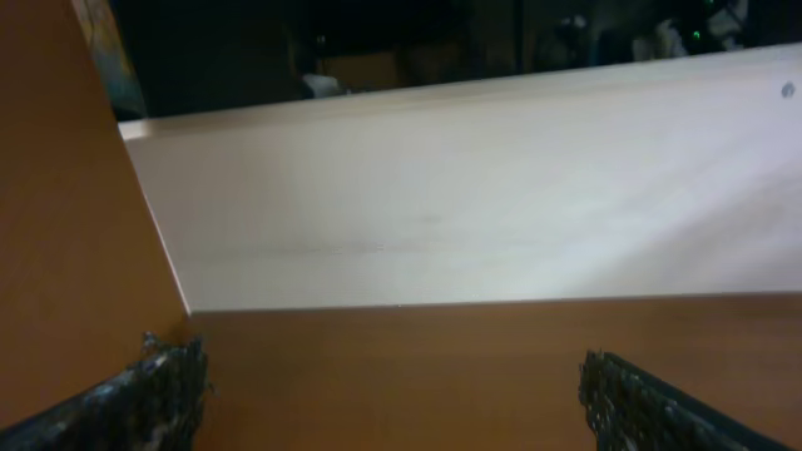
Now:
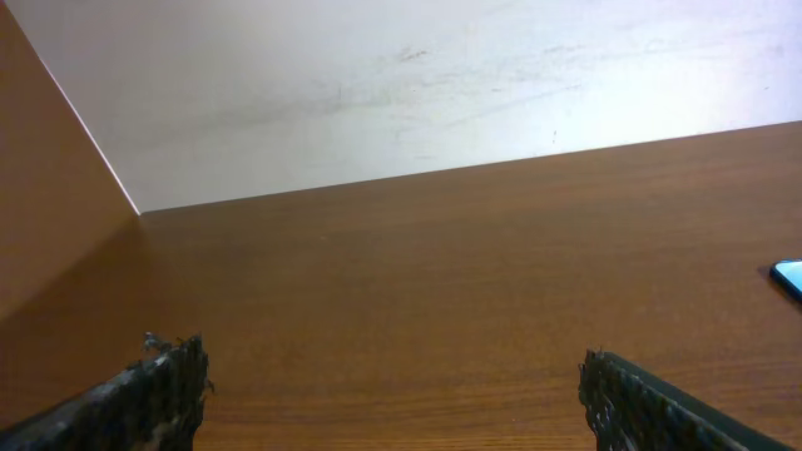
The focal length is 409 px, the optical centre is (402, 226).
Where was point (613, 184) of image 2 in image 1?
[586, 339]
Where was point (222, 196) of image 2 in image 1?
[264, 305]
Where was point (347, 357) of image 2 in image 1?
out of view
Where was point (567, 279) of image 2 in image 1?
[545, 427]
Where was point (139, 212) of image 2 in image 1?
[190, 312]
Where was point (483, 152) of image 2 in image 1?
[485, 293]
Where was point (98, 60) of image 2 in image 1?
[187, 195]
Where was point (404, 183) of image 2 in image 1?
[419, 313]
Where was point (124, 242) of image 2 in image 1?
[181, 342]
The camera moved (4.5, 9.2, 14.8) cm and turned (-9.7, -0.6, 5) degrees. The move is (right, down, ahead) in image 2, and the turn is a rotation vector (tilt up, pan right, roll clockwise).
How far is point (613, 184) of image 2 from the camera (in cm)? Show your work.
Match in image 1: (586, 339)
Lens distortion: small
Corrected for the turn = (586, 339) rotated by (9.7, 0.6, -5) degrees = (592, 252)
Shift in y = 252 − 184 = 68 px
Pixels from centre = 252 − 226 = 26 px
Depth = (focal length × move down − pixels from centre × move ahead) / shift = (409 × 9.2 − 26 × 14.8) / 68 = (3762.8 − 384.8) / 68 = 3378 / 68 = 49.7 cm
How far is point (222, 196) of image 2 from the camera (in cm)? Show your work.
Match in image 1: (264, 305)
Lens distortion: small
Corrected for the turn = (264, 305) rotated by (9.7, 0.6, -5) degrees = (276, 246)
Shift in x = 276 − 222 = 54 px
Pixels from centre = 276 − 402 = -126 px
Depth = (focal length × move right − pixels from centre × move ahead) / shift = (409 × 4.5 − (-126) × 14.8) / 54 = (1840.5 − (-1864.8)) / 54 = 3705.3 / 54 = 68.6 cm
